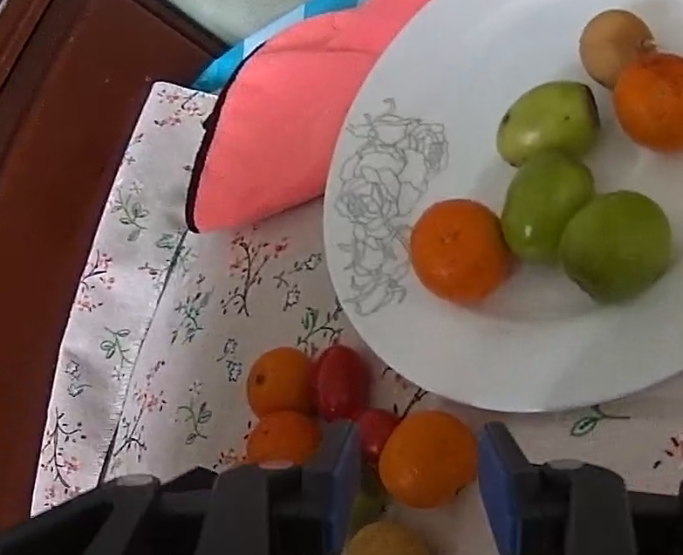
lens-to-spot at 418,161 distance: 0.263 m
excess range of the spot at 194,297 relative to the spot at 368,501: 0.164 m
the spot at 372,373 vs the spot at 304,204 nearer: the spot at 372,373
